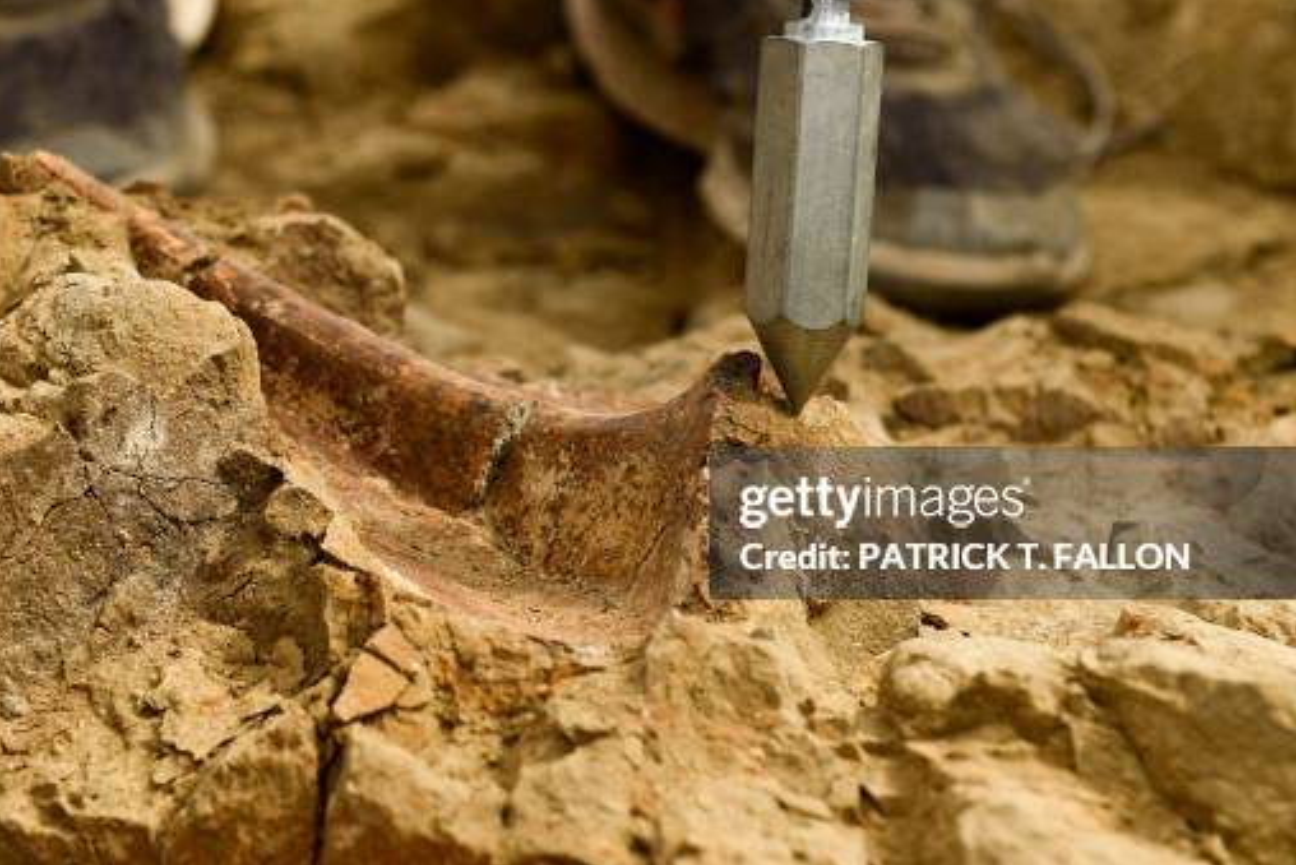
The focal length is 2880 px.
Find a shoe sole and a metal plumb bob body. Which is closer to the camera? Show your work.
Shoe sole: at (733, 187), depth: about 99.5 cm
Metal plumb bob body: at (815, 182), depth: about 61.3 cm
Compare the depths: 61.3 < 99.5
Answer: metal plumb bob body
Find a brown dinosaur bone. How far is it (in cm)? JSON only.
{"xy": [463, 452], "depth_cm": 66.7}
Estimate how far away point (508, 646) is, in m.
0.595
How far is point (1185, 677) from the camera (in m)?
0.578
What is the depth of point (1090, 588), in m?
0.681
